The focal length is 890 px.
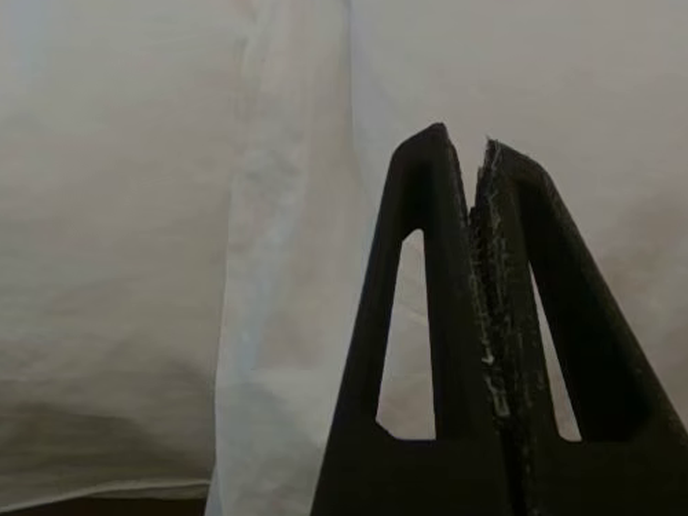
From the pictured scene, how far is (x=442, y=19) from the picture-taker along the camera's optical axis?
0.326 m

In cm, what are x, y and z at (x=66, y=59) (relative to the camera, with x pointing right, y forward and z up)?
(-11.0, 36.0, 7.9)

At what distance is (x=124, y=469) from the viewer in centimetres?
41.5

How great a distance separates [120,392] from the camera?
36.7cm

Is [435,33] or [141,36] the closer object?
[435,33]

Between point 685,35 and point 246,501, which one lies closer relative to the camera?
point 685,35

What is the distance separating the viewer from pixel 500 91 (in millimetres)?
313

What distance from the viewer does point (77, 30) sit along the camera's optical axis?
364 millimetres

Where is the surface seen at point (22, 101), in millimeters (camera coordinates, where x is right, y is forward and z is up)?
(-126, 357, 62)

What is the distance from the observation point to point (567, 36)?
0.317 metres

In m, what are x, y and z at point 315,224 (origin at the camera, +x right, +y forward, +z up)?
(-0.010, 0.335, 0.013)

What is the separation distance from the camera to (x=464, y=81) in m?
0.317

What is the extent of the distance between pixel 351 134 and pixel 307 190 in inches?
1.06

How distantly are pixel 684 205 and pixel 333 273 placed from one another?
128mm

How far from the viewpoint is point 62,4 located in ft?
1.220

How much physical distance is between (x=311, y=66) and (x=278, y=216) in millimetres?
59

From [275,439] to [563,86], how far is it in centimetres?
16.5

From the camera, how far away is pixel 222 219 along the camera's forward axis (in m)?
0.347

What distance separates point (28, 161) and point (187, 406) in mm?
115

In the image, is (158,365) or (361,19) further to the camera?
(158,365)
